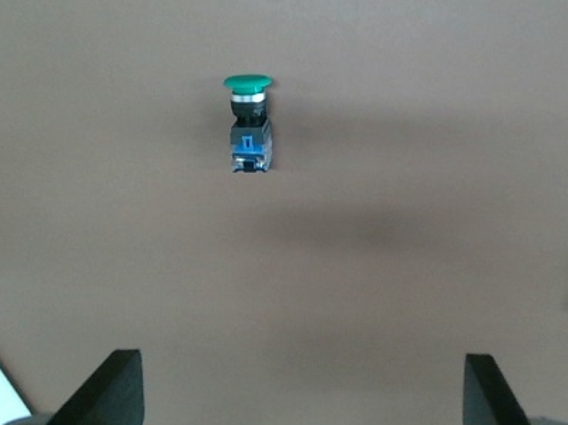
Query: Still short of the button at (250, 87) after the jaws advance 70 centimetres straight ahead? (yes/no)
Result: No
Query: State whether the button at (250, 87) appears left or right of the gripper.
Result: Left
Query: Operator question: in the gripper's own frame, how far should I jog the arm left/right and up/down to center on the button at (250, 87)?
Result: Left by 6.3 centimetres, then up by 9.2 centimetres
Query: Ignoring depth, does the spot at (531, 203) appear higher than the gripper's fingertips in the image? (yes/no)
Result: Yes
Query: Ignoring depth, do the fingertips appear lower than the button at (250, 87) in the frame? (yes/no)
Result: Yes
